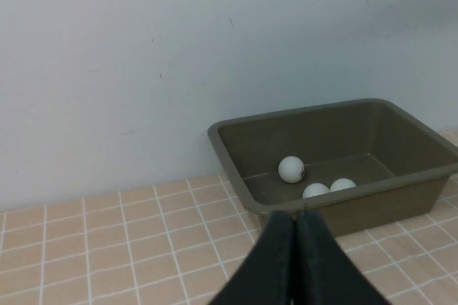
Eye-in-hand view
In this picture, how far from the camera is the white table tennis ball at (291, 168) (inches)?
25.7 inches
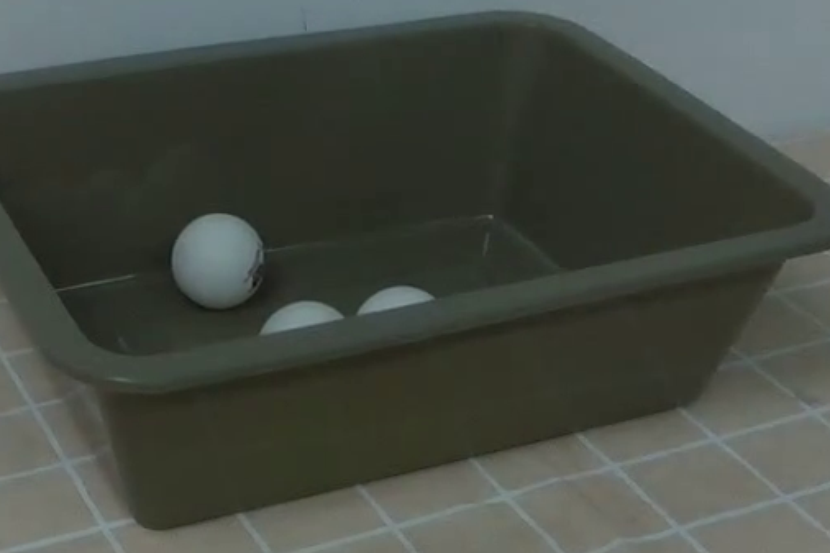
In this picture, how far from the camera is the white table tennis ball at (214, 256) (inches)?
24.2 inches
